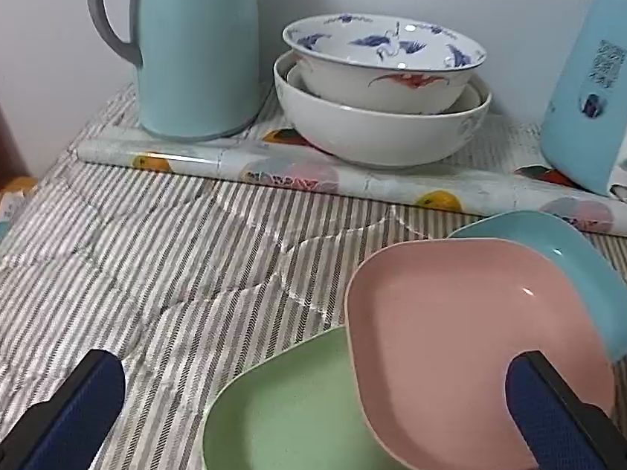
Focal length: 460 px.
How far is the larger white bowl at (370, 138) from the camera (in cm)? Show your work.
True size ≈ 16.2 cm
Edge pixels: (279, 102), (478, 128)
Apparent size = √((478 − 279)² + (128 − 102)²) = 201 px
Depth = focal length × true size ÷ apparent size = 460 × 16.2 ÷ 201 = 37.1 cm
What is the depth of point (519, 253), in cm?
26.1
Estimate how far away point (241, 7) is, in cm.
37.5
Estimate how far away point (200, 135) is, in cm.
42.3
